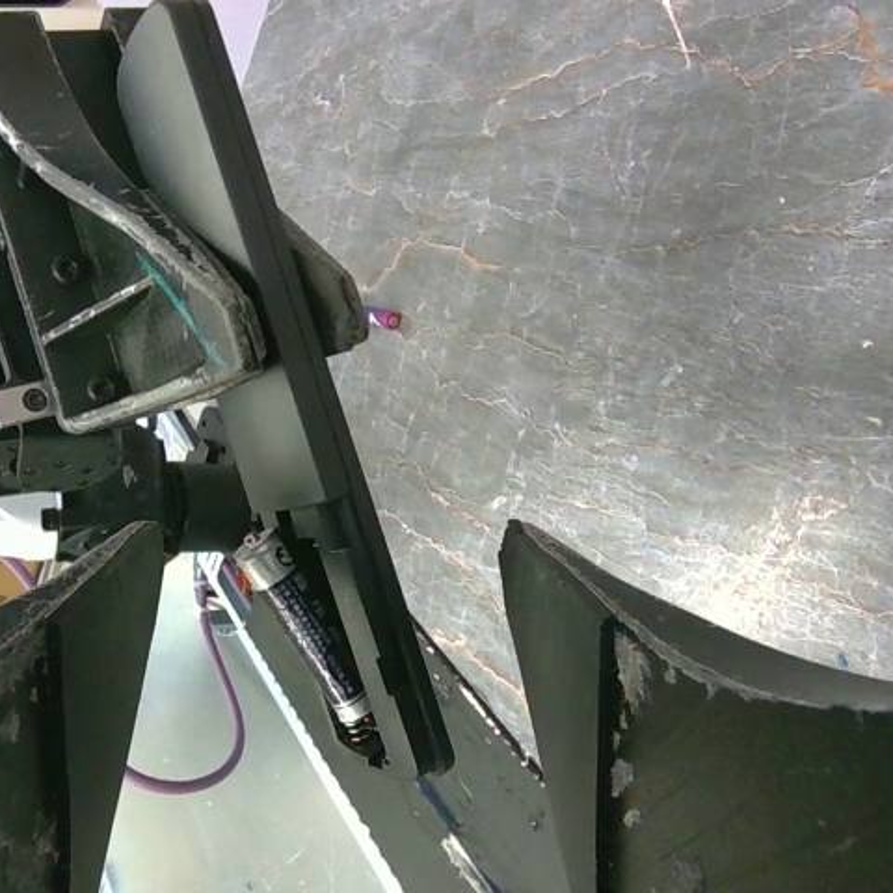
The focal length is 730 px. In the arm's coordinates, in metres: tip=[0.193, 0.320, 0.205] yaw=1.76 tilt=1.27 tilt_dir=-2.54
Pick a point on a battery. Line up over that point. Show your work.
Battery: at (261, 557)
Going straight down, the gripper lands at: (328, 536)
Error right in the image ≈ -0.006 m
Error up in the image ≈ -0.004 m
Image right, in the arm's axes = (cos(yaw), sin(yaw)) = (cos(1.76), sin(1.76)) = (-0.188, 0.982)
Image up, in the arm's axes = (-sin(yaw), cos(yaw)) = (-0.982, -0.188)
Move = error right * image right + error up * image up = -0.006 * (-0.188, 0.982) + (-0.004) * (-0.982, -0.188) = (0.005, -0.005) m
Target = tip + move = (0.193, 0.320) + (0.005, -0.005) = (0.198, 0.315) m
Distance to move = sqrt(0.005^2 + (-0.005)^2) = 0.007 m
Lined up to begin with (within 0.02 m)? 0.007 < 0.02, so yes
